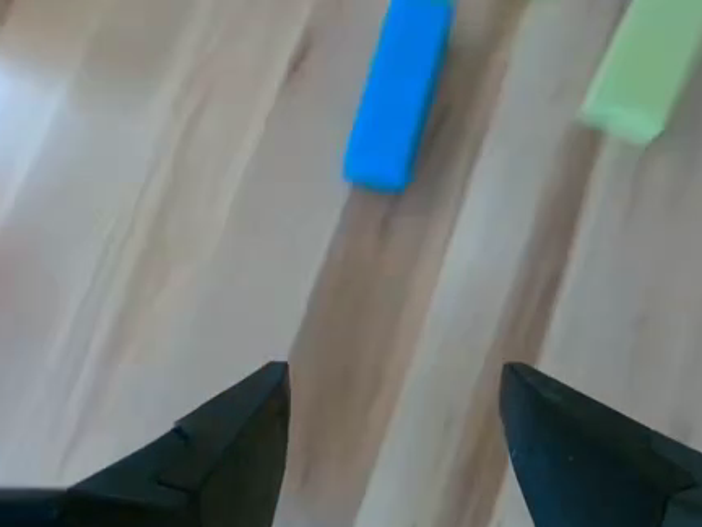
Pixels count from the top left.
my fingertips and the green block: how far apart? No need to be exact.
18 centimetres
